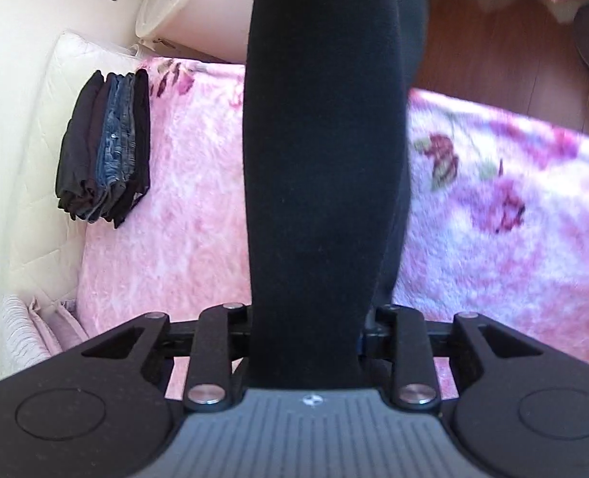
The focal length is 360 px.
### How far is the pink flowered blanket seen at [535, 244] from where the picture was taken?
24.3 centimeters, roughly.

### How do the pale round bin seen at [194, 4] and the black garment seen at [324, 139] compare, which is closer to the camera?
The black garment is closer to the camera.

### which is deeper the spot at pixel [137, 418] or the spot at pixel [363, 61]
I think the spot at pixel [363, 61].

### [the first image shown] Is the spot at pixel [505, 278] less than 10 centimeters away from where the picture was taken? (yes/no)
No.

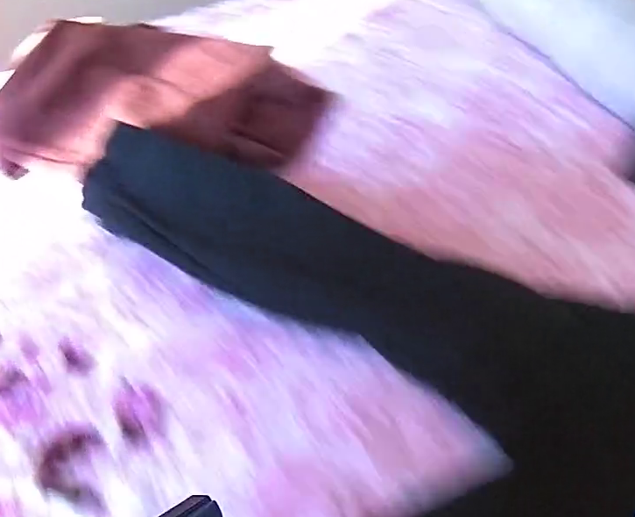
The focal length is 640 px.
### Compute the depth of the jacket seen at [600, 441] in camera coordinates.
Maybe 42.2 centimeters.

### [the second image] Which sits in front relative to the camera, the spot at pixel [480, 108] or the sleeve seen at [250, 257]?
The sleeve seen at [250, 257], I think.

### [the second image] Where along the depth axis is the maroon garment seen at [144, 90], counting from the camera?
I'd say 70.0 centimeters.

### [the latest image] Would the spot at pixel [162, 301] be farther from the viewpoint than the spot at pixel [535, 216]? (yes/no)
No.

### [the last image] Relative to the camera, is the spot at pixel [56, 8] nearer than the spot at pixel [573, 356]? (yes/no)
No.

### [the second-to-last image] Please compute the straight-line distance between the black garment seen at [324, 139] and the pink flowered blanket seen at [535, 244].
Just about 24.2 centimeters.

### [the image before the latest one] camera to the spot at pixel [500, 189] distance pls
I'd say 26.8 centimeters.

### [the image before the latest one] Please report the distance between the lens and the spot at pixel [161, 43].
Roughly 90.8 centimeters from the viewpoint.

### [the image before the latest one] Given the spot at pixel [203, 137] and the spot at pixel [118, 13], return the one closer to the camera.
The spot at pixel [203, 137] is closest.

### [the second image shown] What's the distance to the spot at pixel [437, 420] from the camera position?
Estimated at 44.2 centimeters.

